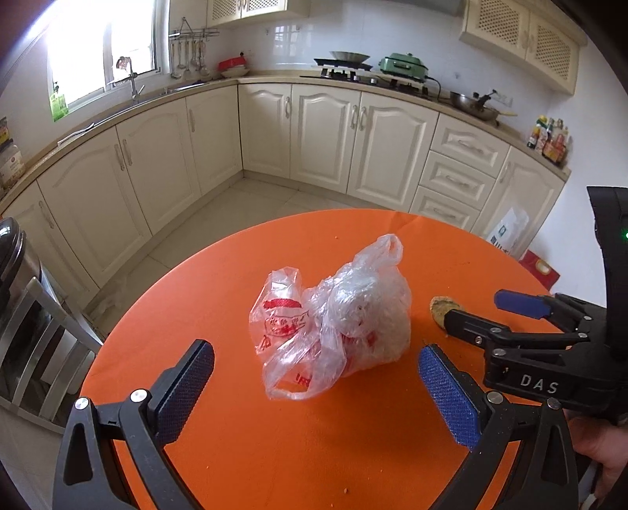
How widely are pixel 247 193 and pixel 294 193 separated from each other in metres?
0.34

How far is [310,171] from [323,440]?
5.623 ft

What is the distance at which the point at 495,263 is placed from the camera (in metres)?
0.35

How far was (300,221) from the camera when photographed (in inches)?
14.97

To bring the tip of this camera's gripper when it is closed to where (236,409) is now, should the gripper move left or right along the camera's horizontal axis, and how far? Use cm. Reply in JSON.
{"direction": "left", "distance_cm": 7.1}

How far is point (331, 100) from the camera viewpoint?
3.966ft

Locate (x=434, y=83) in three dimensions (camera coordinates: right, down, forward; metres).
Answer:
(0.878, -1.344, 1.194)

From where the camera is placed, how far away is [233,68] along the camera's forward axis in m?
1.51

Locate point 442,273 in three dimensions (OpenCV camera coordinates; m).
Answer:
(0.196, 0.001, 0.329)

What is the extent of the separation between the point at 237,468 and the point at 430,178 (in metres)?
1.58

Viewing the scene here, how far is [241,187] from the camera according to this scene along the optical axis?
5.591 feet

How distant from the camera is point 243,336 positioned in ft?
0.83

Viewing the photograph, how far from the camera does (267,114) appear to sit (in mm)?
1434

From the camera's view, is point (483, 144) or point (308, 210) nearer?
point (483, 144)

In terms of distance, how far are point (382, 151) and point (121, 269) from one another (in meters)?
1.73

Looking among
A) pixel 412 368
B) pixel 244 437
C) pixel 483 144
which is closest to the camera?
pixel 244 437

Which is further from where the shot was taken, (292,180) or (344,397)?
(292,180)

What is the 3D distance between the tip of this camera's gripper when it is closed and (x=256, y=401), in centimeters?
13.2

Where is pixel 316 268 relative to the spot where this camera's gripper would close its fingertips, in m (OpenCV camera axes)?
(0.008, -0.039, 0.190)

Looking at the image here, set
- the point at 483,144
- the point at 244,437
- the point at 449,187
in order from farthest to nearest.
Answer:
the point at 449,187 > the point at 483,144 > the point at 244,437

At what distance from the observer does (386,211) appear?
1.354 feet

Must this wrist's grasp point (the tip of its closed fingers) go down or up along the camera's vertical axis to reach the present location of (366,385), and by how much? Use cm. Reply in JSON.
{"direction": "down", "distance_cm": 8.0}

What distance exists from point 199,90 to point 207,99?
105 mm

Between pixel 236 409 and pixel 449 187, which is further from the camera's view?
pixel 449 187

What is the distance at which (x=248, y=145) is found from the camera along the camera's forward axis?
1694 mm

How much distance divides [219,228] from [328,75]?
1.24m

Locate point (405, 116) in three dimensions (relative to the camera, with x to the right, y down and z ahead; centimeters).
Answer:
(52.9, -87.5, 110.3)
